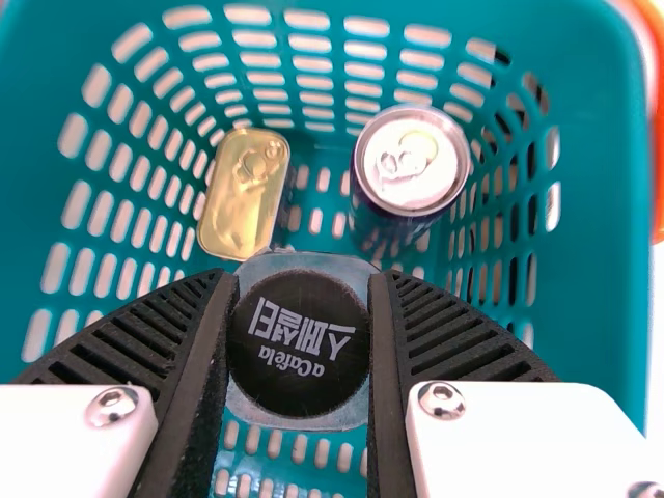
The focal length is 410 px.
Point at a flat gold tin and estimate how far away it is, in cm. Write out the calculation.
Location: (245, 196)
Opposite edges: (233, 260), (266, 129)
Apparent span = √((266 − 233)² + (260 − 129)²) = 135 px
Physical span ≈ 10.3 cm
Depth = focal length × physical span / apparent span = 410 × 10.3 / 135 = 31.3 cm
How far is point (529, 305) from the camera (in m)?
0.186
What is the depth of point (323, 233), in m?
0.343
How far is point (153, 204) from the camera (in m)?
0.269
